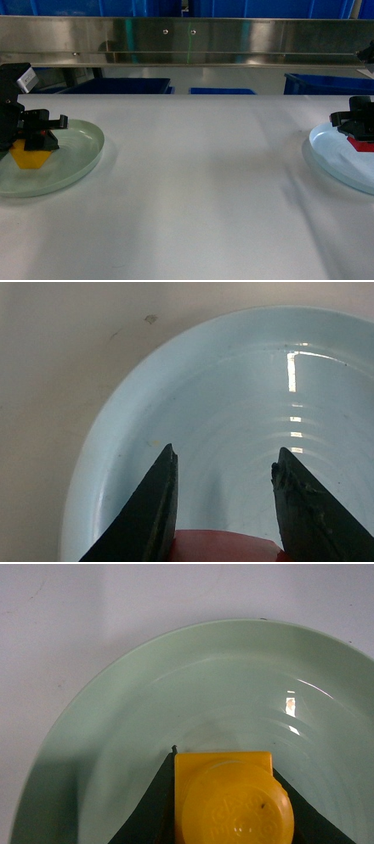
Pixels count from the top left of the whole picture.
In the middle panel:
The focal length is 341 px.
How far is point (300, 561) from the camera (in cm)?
8.0
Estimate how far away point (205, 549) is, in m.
0.08
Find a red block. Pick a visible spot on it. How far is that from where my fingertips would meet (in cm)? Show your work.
Where the fingertips would meet: at (223, 456), depth: about 10.1 cm
Red block: at (224, 556), depth: about 7.4 cm
Ahead = object depth - fingertip depth = 7.4 - 10.1 = -2.7 cm
Right of the fingertips: about -0.2 cm
Down from the fingertips: about 1.6 cm
Straight-line distance = sqrt(ahead^2 + right^2 + down^2) = sqrt((-2.7)^2 + (-0.2)^2 + 1.6^2) = 3.1 cm
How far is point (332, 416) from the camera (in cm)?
15.3
